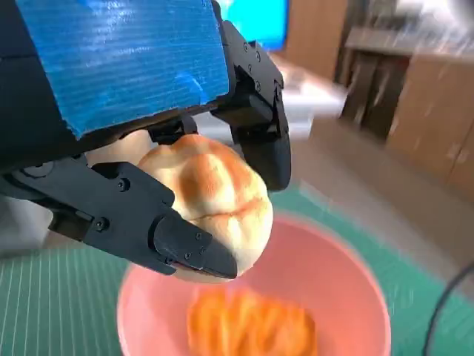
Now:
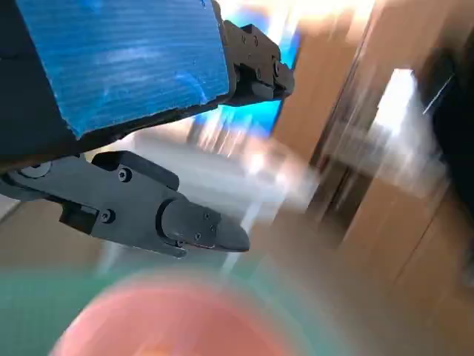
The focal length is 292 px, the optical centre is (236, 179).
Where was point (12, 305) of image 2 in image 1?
[91, 267]
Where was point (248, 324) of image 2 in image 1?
[306, 229]
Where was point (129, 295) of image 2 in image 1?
hidden
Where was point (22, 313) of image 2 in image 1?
[101, 271]
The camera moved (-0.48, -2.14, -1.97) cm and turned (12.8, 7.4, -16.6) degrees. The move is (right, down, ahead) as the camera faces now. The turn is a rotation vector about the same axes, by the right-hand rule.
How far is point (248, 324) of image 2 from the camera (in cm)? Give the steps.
In image 1: (306, 229)
Lens distortion: small
Corrected for the turn = (306, 229) rotated by (-12.8, -7.4, 16.6) degrees = (243, 311)
Disparity in y = 311 - 324 = -13 px
Pixels from centre = 311 - 179 = 132 px
Depth = (focal length · move down - pixels from centre · move ahead) / disparity = (292 · (-2.14) - 132 · (-1.97)) / (-13) = (-624.88 - (-260.04)) / (-13) = -364.84 / (-13) = 28.1 cm
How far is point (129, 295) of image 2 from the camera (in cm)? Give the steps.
In image 1: hidden, so can't triangulate
Depth by eye ≈ 26.1 cm
